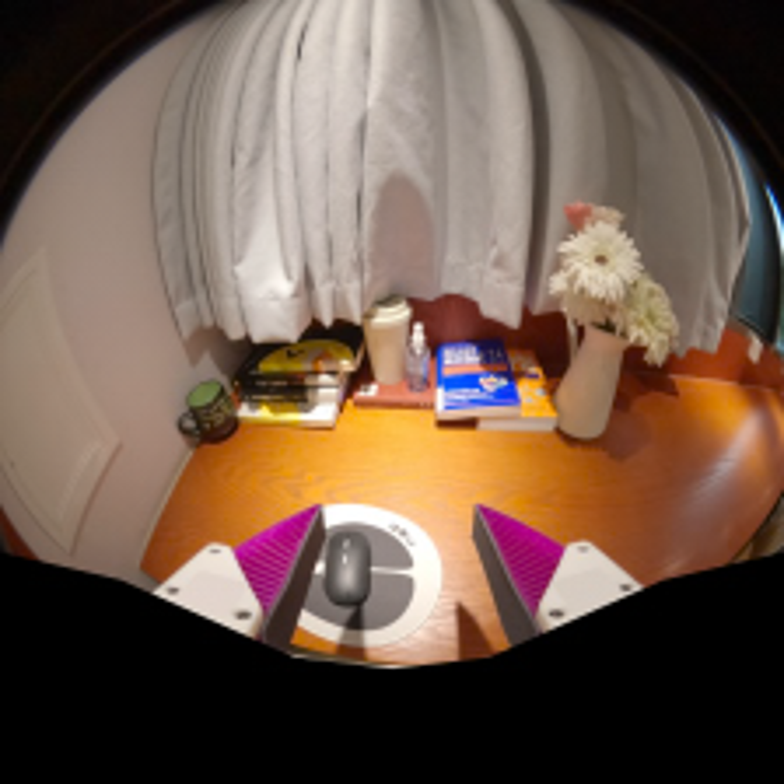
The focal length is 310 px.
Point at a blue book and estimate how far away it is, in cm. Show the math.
Pixel: (474, 376)
Endpoints: (439, 379), (512, 379)
Size in the image = 512 - 439 = 73 px
Actual size ≈ 13.8 cm
Distance = focal length * actual size / size in the image = 310 * 13.8 / 73 = 58.6 cm
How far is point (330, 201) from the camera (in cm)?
35.1
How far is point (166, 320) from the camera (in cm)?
43.5
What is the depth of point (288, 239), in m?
0.363
